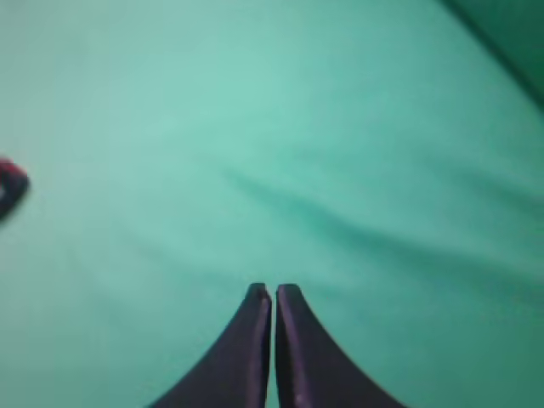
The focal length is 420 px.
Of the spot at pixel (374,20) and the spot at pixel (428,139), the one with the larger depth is the spot at pixel (374,20).
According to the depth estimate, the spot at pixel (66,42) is 541 mm from the camera.
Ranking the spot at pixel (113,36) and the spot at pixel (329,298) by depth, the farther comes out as the spot at pixel (113,36).
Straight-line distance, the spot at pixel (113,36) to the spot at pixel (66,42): 62 mm.
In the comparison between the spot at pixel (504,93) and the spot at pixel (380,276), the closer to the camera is the spot at pixel (380,276).
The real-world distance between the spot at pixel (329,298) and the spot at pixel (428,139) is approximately 176 mm.
